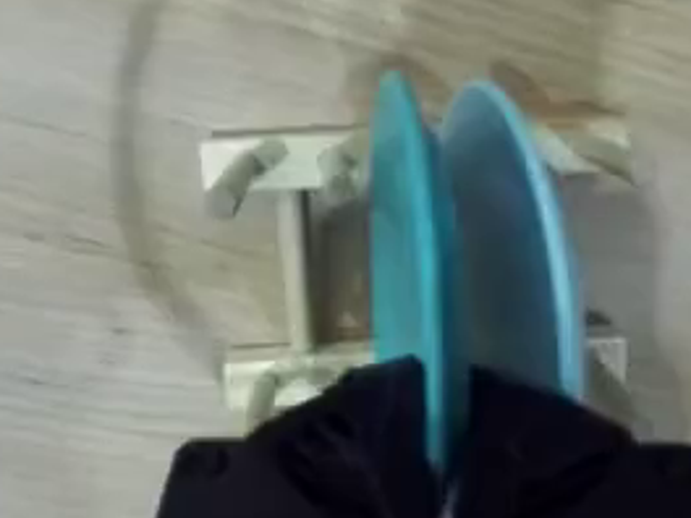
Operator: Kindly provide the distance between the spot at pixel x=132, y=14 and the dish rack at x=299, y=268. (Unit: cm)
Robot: 8.8 cm
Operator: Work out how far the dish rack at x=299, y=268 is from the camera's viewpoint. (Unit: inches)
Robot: 11.9 in
